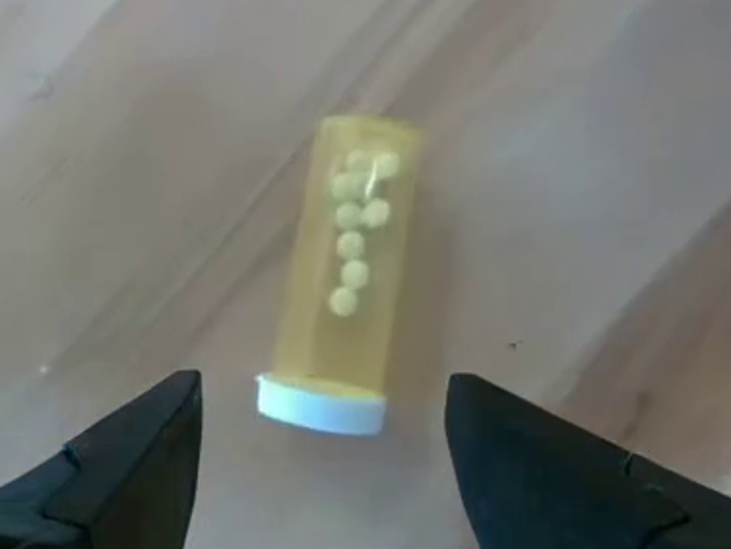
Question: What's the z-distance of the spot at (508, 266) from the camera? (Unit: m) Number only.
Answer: 0.153

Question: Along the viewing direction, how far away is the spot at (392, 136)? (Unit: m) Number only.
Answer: 0.150

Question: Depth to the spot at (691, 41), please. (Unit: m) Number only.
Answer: 0.156

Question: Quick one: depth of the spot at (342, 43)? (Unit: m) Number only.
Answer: 0.149

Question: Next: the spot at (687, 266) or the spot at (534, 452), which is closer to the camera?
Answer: spot at (534, 452)

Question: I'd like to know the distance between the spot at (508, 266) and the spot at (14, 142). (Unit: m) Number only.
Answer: 0.122

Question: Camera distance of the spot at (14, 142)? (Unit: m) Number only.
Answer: 0.143

